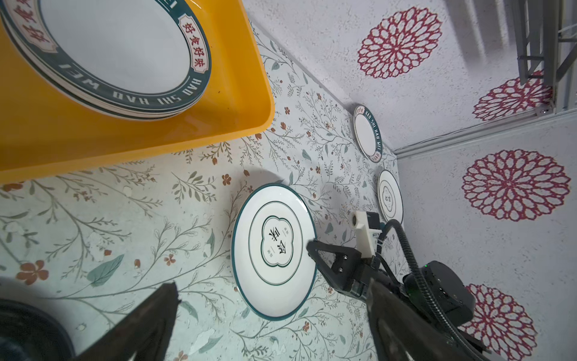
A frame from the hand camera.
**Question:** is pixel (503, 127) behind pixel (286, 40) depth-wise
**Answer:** Yep

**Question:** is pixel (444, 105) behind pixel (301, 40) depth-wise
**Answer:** Yep

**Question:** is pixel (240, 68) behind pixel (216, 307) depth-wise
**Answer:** Yep

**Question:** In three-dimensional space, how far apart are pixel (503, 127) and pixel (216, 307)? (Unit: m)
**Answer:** 0.949 m

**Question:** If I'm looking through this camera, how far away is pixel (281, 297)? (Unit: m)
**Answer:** 0.304 m

